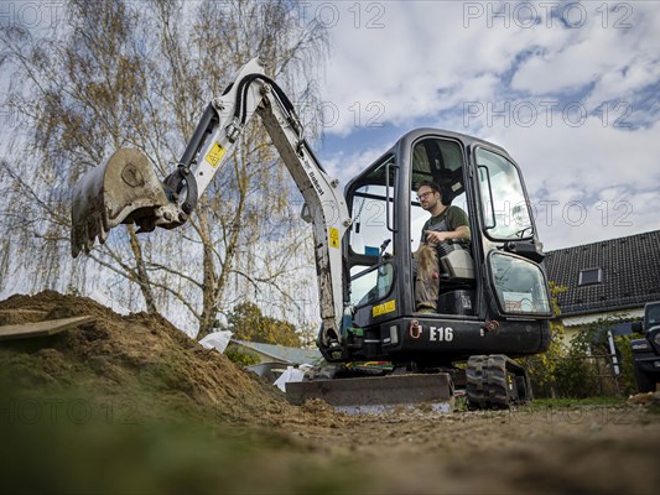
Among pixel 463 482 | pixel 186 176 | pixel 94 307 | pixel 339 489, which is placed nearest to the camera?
pixel 339 489

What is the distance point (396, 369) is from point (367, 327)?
21.2 inches

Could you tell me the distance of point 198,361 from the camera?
3787mm

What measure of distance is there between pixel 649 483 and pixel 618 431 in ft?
2.68

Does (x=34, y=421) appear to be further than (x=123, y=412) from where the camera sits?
No

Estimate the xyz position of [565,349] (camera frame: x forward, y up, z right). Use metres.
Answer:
(13.77, -2.51, 5.79)

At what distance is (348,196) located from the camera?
6.82 m

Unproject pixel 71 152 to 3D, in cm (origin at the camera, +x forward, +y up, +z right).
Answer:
(951, 159, -435)

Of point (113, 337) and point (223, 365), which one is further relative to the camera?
point (223, 365)

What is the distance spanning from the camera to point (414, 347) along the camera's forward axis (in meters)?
4.89

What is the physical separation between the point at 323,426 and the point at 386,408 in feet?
5.48

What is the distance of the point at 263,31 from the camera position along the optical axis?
11189 millimetres

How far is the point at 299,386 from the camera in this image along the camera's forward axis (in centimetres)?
547

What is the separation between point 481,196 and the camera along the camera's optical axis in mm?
5486

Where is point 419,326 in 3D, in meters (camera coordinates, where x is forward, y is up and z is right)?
(4.90, -0.69, 0.78)

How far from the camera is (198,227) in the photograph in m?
9.74

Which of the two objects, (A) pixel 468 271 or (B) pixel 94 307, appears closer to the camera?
(B) pixel 94 307

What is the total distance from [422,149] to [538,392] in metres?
8.23

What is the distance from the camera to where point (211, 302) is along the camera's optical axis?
9.77m

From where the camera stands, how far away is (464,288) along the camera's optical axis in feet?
17.5

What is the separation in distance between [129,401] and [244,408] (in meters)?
1.06

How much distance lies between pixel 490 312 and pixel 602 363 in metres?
8.47

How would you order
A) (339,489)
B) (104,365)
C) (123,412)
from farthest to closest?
(104,365) > (123,412) > (339,489)
